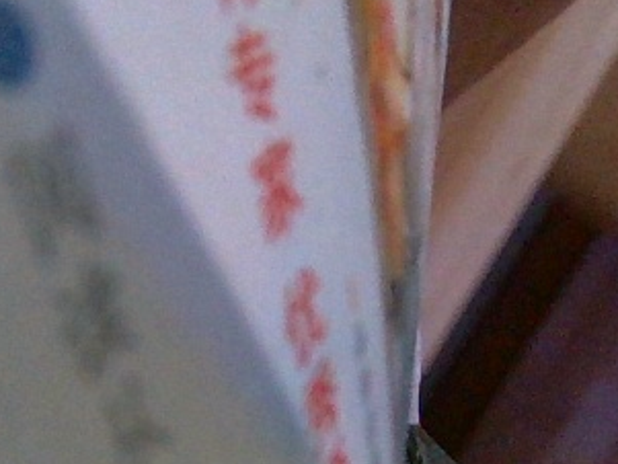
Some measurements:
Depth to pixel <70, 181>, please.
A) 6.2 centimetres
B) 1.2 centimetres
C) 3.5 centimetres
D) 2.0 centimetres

A

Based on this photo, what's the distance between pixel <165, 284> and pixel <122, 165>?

1.0 centimetres

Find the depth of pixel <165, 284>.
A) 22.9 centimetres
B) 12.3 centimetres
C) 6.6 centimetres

C

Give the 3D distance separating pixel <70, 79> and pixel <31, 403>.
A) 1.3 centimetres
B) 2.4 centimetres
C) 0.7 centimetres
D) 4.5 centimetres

B

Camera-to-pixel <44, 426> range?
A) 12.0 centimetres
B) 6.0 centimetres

B

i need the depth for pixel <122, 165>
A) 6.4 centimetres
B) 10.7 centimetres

A

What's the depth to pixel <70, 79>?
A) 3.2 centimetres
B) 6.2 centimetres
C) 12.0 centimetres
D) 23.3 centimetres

B

